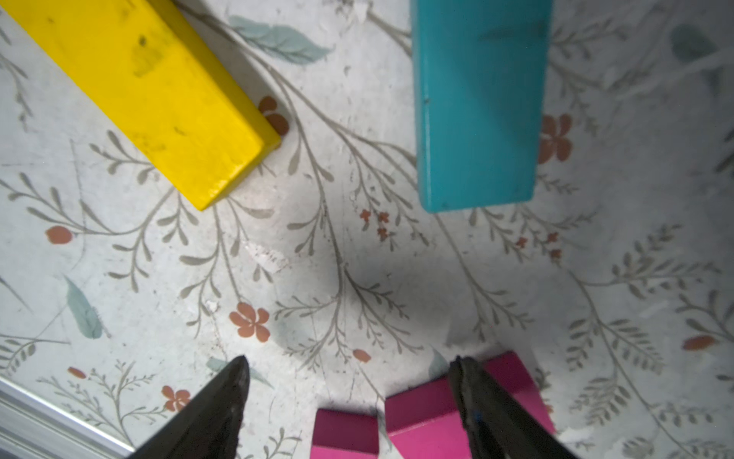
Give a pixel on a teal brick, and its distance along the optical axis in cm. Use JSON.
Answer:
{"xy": [476, 103], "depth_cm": 6.2}

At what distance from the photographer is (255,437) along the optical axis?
0.131m

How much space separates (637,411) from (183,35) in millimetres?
211

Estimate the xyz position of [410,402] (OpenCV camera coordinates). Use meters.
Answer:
(0.023, 0.071, 0.110)

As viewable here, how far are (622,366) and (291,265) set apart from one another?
13.9cm

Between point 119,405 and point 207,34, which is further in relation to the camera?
point 119,405

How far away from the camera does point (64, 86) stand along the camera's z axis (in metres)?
0.079

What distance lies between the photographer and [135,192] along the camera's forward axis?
0.090 metres

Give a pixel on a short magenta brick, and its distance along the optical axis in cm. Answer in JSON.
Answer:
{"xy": [343, 433], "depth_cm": 11.5}

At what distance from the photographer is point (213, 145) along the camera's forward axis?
0.225 ft

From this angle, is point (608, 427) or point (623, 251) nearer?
point (623, 251)

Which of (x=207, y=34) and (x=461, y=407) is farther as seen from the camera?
(x=461, y=407)

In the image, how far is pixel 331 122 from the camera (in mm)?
79

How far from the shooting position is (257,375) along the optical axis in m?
0.117

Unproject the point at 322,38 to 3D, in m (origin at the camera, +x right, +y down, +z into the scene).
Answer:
(-0.010, -0.049, 0.072)

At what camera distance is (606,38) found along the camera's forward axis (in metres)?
0.069

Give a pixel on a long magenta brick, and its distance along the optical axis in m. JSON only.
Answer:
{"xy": [424, 409], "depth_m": 0.105}

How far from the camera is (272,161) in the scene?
8.4cm

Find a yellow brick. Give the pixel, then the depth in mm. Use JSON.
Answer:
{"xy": [151, 91], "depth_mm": 65}

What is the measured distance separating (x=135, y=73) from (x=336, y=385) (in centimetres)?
12.4

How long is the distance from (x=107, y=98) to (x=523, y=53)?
0.338 feet
